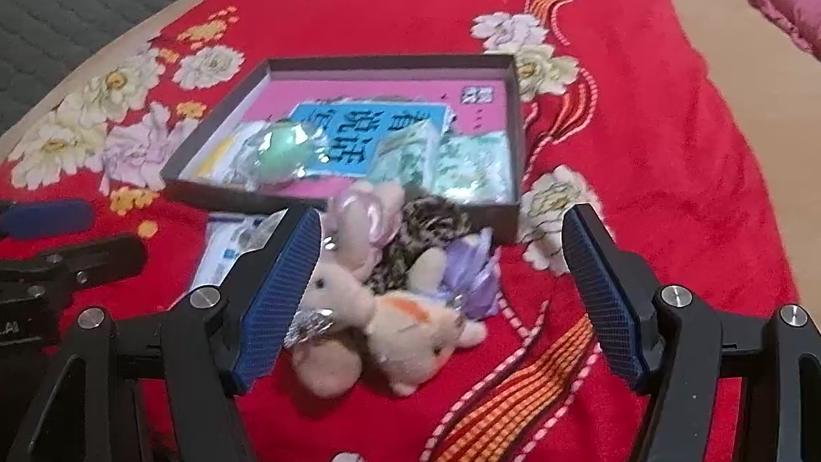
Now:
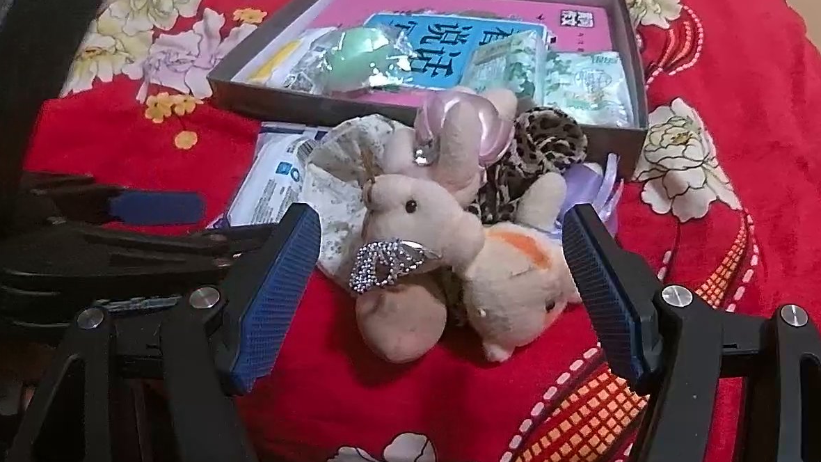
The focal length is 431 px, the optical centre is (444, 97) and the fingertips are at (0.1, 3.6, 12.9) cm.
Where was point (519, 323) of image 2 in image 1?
[413, 365]
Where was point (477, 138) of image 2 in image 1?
[366, 230]
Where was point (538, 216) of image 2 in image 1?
[423, 283]
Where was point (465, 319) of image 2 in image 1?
[374, 364]
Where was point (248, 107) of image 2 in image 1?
[196, 199]
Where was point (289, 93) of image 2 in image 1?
[228, 188]
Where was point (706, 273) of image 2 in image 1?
[575, 318]
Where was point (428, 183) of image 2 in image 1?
[331, 265]
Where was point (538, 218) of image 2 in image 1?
[423, 285]
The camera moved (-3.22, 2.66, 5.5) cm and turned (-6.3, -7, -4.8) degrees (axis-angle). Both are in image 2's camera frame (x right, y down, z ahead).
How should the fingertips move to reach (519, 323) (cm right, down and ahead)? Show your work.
Same point in image 1: (413, 365)
Lens distortion: too large to triangulate
Estimated depth ≈ 15.0 cm
Right of the camera ≈ 2.9 cm
Down from the camera ≈ 8.9 cm
From the fingertips = (right, down, depth) - fingertips = (2.9, 8.9, 15.0) - (0.1, 3.6, 12.9) = (2.8, 5.3, 2.1) cm
Between the fingers? no
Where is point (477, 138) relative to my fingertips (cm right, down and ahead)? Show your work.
Same point in image 1: (366, 230)
Lens distortion: too large to triangulate
Estimated depth ≈ 17.7 cm
Right of the camera = (x - centre x) × depth / focal length = (477 - 444) × 17.7 / 431 = 1.4 cm
Down from the camera = (y - centre y) × depth / focal length = (138 - 97) × 17.7 / 431 = 1.7 cm
From the fingertips = (right, down, depth) - fingertips = (1.4, 1.7, 17.7) - (0.1, 3.6, 12.9) = (1.3, -1.9, 4.8) cm
Between the fingers? no
